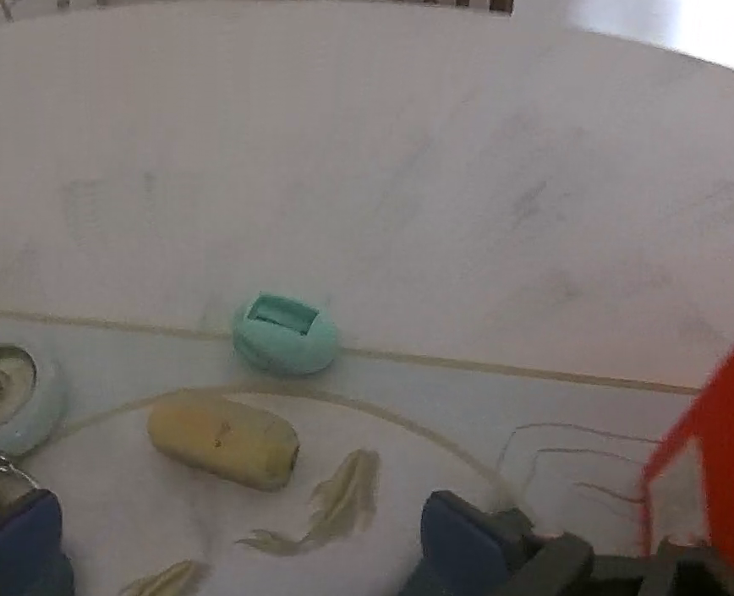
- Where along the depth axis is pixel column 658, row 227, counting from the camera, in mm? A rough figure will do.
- 287mm.
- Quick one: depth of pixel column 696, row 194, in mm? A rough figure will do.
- 304mm.
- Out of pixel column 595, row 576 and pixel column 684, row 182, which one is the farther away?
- Pixel column 684, row 182.
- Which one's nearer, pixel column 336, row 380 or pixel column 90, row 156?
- Pixel column 336, row 380.
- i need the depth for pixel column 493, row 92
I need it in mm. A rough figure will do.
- 351mm.
